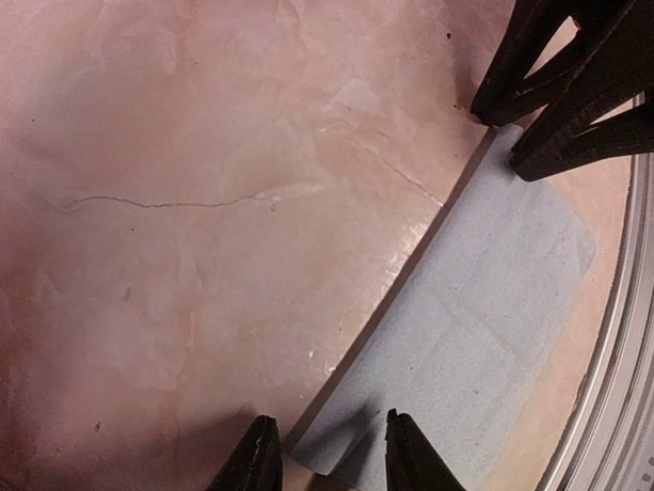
Distance of the spot at (580, 345) from the lens? Use cm. 13.5 cm.
Does the spot at (613, 90) or the spot at (446, 377) sit farther from the camera? The spot at (446, 377).
The spot at (203, 207) is how far from the camera? Use cm. 10.0 cm.
I need to know if the spot at (212, 40) is closer than 5 cm to the camera. No.
Would the spot at (121, 430) be farther from the viewpoint than the spot at (432, 98)? No.
Any idea how far the spot at (446, 377) is from the spot at (432, 98)? Use cm. 9.8 cm.
Find the real distance, not the image one, between the spot at (212, 40) and the spot at (613, 90). Use cm. 12.1 cm.
